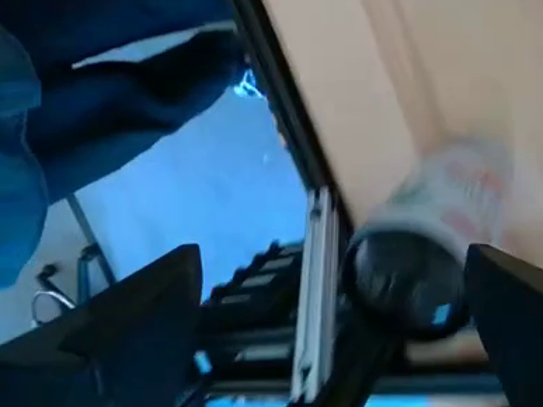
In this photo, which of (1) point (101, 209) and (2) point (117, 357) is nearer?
(2) point (117, 357)

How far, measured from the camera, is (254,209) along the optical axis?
1.421 metres

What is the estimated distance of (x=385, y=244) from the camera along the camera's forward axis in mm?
176

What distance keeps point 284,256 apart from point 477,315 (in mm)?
447

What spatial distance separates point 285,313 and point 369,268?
26.1 cm

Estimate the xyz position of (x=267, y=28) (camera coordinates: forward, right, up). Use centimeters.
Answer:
(33.9, -0.3, 13.2)

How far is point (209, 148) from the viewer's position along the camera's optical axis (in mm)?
1424

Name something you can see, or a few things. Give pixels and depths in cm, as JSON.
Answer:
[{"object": "white canned beverage", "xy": [434, 236], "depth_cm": 16.5}]

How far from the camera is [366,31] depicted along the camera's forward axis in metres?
0.302

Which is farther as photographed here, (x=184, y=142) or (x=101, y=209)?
(x=101, y=209)

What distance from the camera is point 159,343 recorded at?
7.7 cm

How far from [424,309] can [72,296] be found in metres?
2.234

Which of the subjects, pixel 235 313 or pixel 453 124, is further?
pixel 235 313

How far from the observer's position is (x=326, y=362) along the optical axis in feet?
0.982

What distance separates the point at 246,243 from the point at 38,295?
4.087 feet

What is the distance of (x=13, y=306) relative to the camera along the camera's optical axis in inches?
89.09

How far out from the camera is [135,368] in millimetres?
69

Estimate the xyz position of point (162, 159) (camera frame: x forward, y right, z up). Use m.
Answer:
(1.562, -0.367, 0.151)
